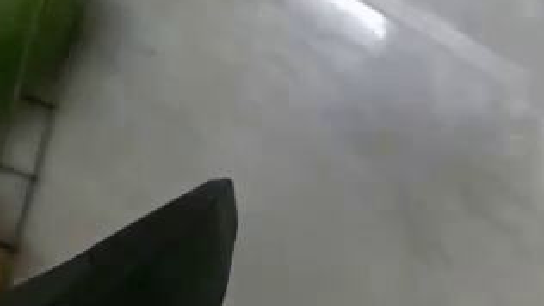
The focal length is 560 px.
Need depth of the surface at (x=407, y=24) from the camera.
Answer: 0.20 m
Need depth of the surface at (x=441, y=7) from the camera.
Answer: 0.20 m
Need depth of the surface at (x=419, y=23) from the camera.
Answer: 0.20 m
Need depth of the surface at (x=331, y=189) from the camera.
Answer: 0.21 m
